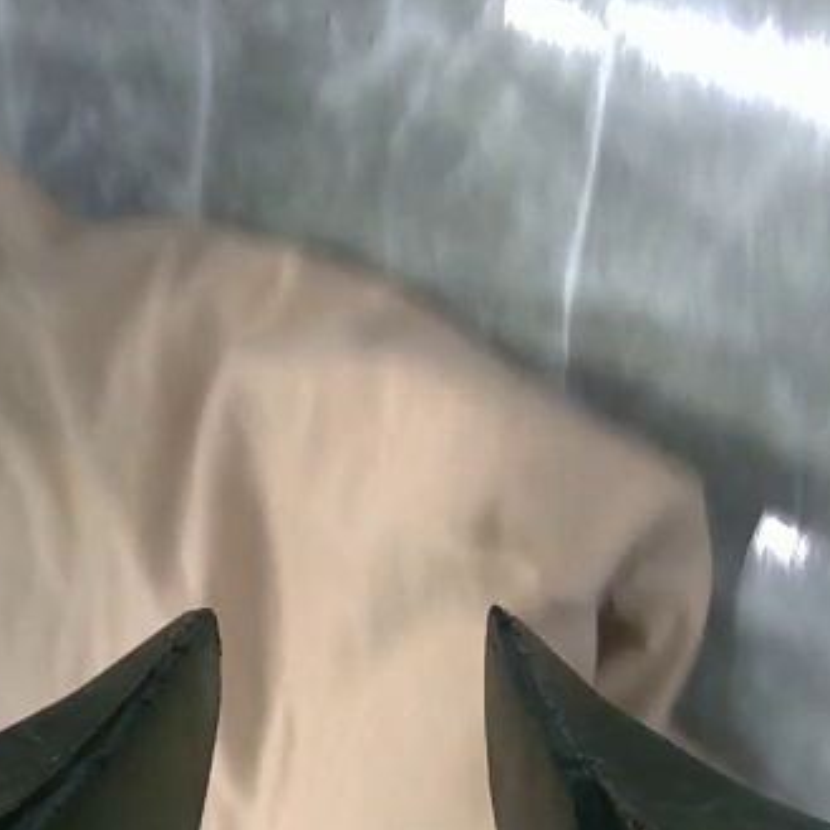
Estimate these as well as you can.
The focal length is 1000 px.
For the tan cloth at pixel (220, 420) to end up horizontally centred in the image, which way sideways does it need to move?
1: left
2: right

2

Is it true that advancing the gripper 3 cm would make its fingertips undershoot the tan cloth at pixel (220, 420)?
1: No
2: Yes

2

